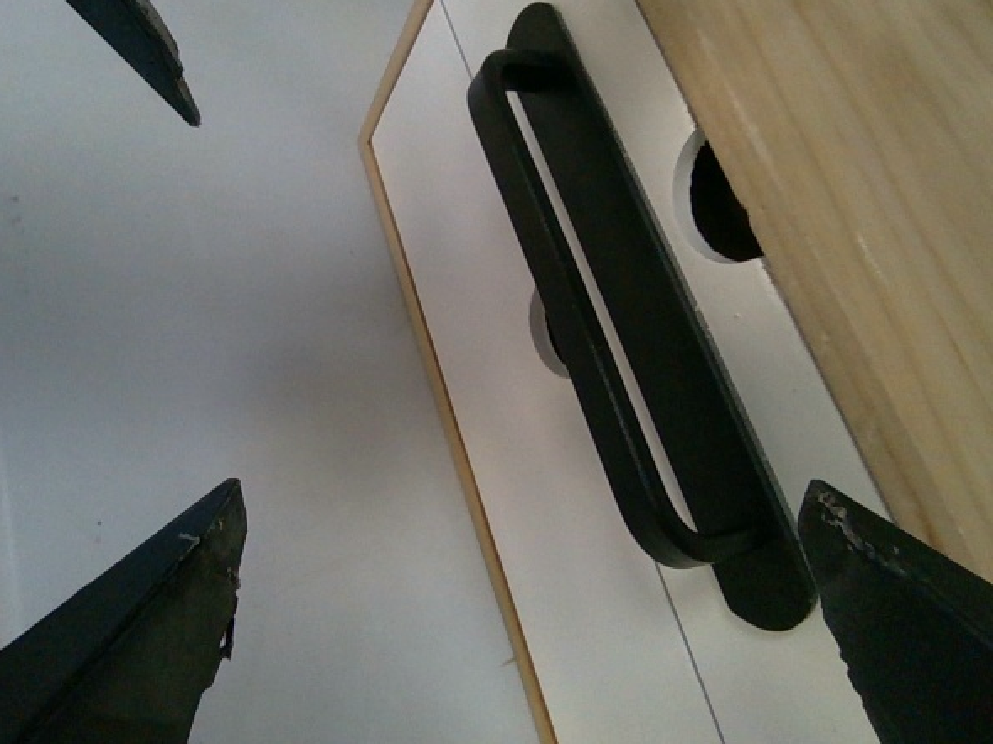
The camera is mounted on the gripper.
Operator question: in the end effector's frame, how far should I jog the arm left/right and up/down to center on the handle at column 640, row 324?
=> 0.048 meters right and 0.025 meters down.
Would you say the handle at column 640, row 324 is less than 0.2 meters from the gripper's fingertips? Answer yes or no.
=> Yes.
